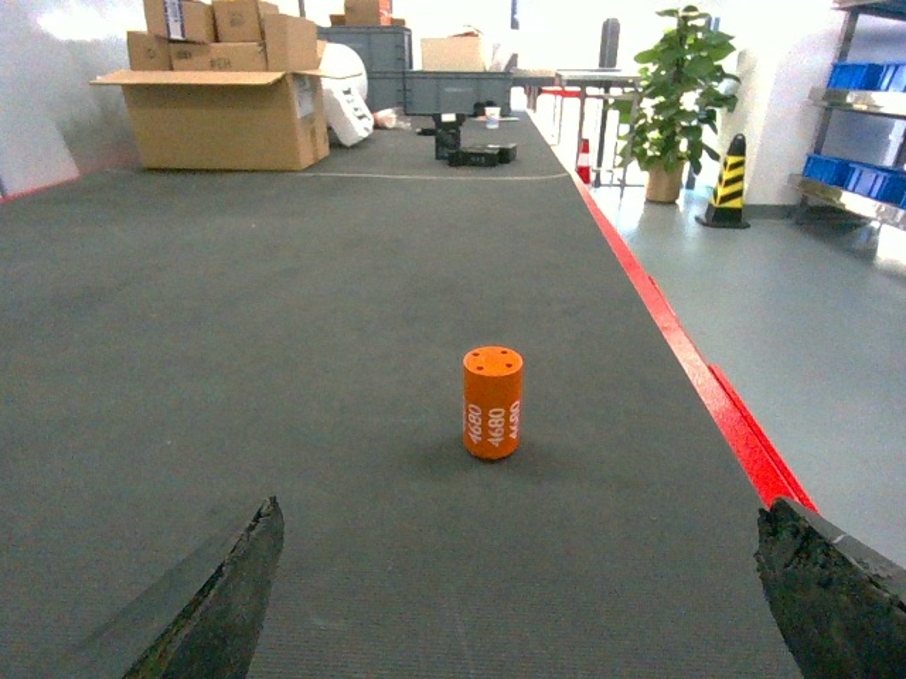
**If the camera turned away from the red strip by mistake, from which edge of the view would the red strip leave, left or right?**
Right.

**If this photo were flipped horizontally, which side of the orange cylinder at (491,368) would the red strip appear on, right or left?**
Left.

**With image rows numbered from the top starting at zero, is the row number of the orange cylinder at (491,368) larger than that of the red strip?**
No.

